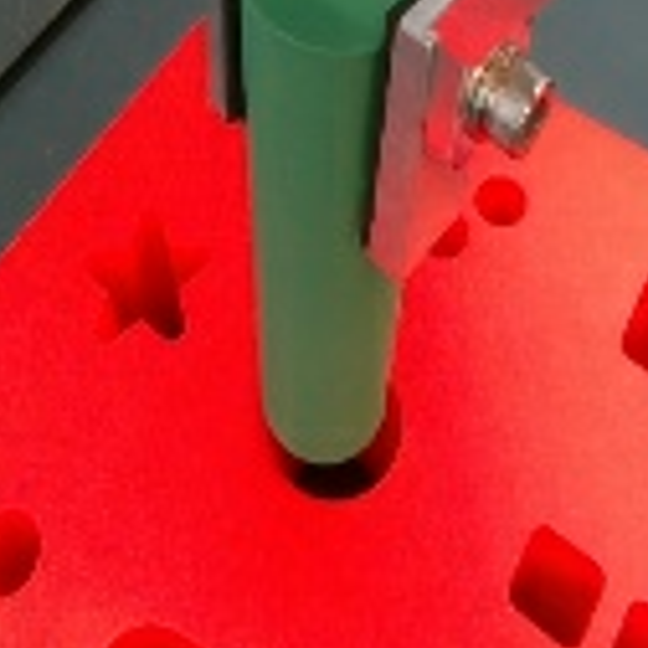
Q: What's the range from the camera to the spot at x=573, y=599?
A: 0.209m.
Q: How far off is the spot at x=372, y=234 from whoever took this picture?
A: 0.136m.
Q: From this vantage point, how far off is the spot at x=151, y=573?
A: 0.197m.
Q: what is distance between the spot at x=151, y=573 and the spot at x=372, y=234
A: 0.098m.
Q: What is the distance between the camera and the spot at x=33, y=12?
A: 0.345m.
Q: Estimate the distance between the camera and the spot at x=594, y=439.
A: 0.211m.
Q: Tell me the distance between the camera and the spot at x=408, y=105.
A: 0.117m.
